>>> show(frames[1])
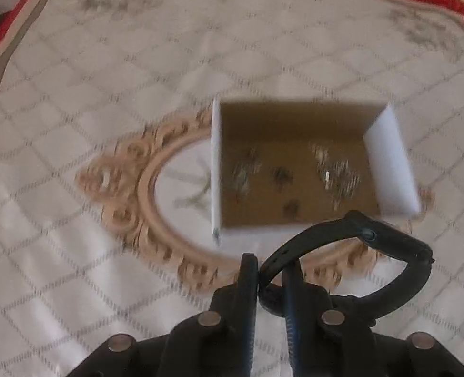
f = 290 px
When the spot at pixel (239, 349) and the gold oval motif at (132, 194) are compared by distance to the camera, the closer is the spot at pixel (239, 349).
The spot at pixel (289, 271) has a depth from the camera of 117 mm.
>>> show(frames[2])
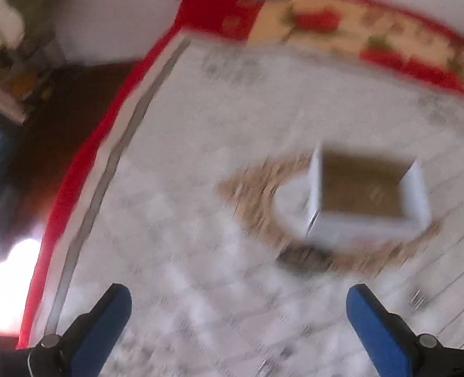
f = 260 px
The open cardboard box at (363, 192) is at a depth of 406 mm.
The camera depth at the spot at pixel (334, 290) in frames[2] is 333 mm.
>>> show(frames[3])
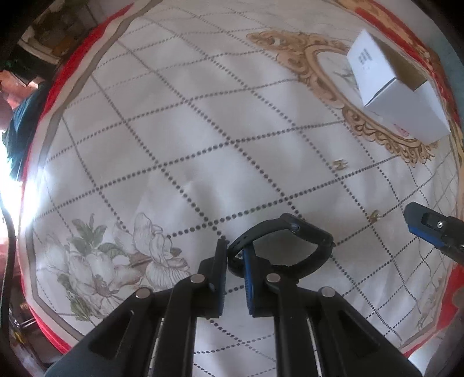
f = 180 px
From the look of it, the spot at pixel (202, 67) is 163 mm from the camera.
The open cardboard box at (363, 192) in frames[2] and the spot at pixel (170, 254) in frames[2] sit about 333 mm from each other.
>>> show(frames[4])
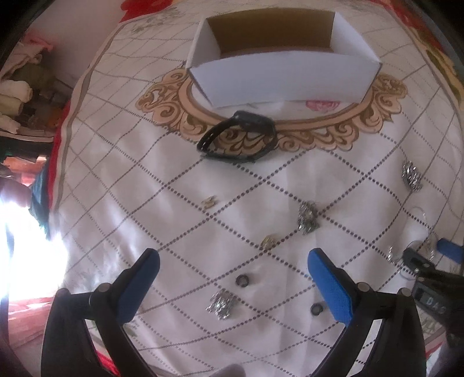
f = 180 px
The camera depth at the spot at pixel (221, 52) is 191 mm.
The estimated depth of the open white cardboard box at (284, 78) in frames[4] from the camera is 128 mm.
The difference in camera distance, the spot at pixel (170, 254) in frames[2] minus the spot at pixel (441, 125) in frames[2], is -87 mm.
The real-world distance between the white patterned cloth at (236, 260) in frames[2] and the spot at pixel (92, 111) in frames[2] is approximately 1295 mm.
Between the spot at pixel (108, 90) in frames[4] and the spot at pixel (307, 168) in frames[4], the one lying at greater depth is the spot at pixel (108, 90) in frames[4].
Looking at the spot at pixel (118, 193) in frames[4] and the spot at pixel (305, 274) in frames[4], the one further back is the spot at pixel (118, 193) in frames[4].
